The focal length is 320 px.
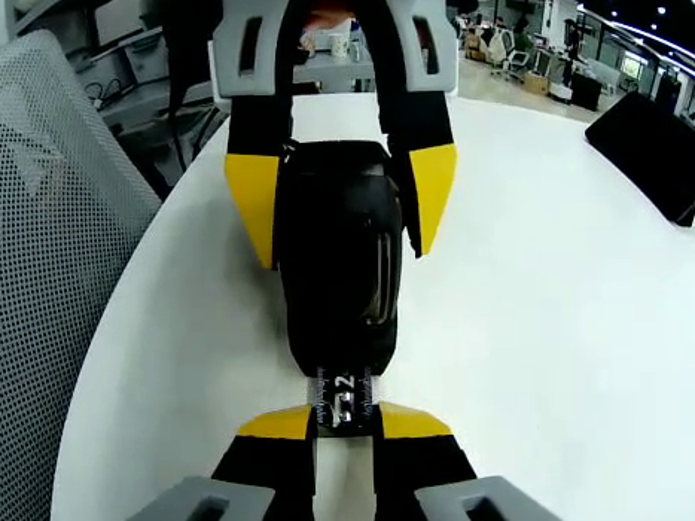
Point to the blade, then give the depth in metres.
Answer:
(344, 393), 0.120 metres

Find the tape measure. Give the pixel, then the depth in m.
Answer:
(338, 252), 0.103 m

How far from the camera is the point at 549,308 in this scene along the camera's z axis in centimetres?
16.1

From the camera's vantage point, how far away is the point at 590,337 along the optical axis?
145 millimetres

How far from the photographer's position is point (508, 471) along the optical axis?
101 millimetres

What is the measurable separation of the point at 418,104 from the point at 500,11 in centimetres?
636.6

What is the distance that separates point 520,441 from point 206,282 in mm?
190

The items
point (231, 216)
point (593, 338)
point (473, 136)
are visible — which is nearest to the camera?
point (593, 338)

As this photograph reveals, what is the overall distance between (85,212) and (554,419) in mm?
320

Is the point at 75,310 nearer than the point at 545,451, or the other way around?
the point at 545,451

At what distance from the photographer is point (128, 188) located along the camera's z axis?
0.21 metres

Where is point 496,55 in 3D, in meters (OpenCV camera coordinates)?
(2.406, -3.244, 3.847)

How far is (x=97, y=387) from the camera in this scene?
0.400 ft

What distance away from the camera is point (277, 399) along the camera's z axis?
5.09 inches

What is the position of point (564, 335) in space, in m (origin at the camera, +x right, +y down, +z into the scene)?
(0.126, 0.043, 0.148)

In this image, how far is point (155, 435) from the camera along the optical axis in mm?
110

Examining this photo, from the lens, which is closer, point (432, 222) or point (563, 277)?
point (432, 222)

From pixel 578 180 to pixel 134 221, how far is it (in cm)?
44.1

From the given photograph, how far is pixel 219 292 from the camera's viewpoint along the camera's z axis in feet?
0.56
